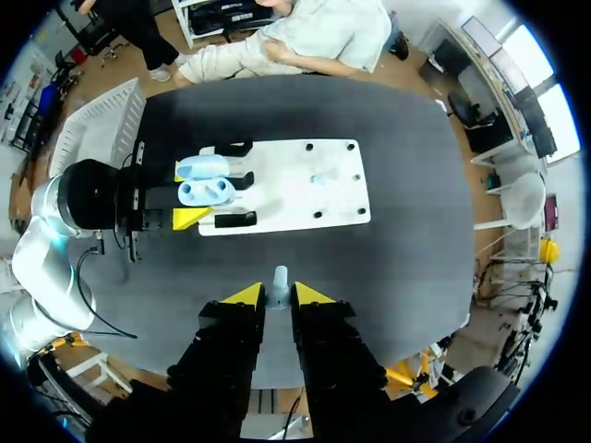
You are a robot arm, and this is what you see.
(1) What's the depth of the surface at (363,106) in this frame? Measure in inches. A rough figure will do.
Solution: The surface at (363,106) sits about 14in away.
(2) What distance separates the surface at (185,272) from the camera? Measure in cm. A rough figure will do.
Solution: Roughly 30cm.
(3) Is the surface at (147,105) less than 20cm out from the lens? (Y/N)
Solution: N
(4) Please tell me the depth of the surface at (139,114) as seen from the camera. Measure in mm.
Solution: Somewhere near 323mm.
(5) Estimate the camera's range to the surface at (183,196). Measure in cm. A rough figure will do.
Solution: Depth: 15cm.
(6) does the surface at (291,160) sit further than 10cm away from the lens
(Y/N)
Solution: Y
